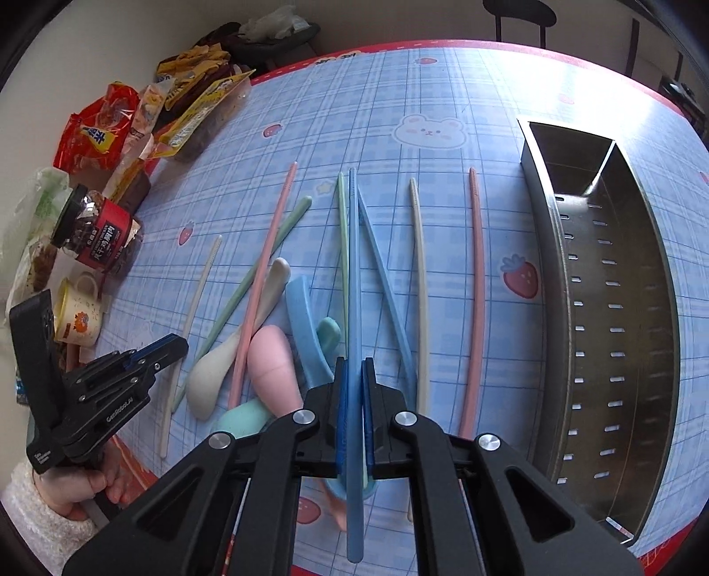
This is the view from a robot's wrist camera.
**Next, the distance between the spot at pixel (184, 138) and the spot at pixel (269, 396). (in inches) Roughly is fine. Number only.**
14

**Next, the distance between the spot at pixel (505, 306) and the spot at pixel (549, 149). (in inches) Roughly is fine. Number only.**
5

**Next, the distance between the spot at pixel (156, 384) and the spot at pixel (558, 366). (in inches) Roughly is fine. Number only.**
13

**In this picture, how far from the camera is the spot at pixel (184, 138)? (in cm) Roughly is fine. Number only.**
28

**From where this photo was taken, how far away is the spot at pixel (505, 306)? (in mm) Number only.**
145

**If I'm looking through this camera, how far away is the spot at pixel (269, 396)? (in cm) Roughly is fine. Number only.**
15

